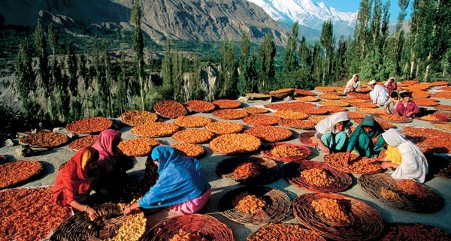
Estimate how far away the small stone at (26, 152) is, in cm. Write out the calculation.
Opposite edges: (18, 154), (34, 150)
True size ≈ 29.8 cm
Size in pixels = sqrt((34 - 18)^2 + (154 - 150)^2) = 16 px
Focal length ≈ 260 px
Depth = focal length * true size / size in pixels = 260 * 29.8 / 16 = 484.2 cm
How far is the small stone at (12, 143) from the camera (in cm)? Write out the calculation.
Opposite edges: (4, 142), (18, 142)
True size ≈ 26.3 cm
Size in pixels = 18 - 4 = 14 px
Depth = focal length * true size / size in pixels = 260 * 26.3 / 14 = 488.4 cm
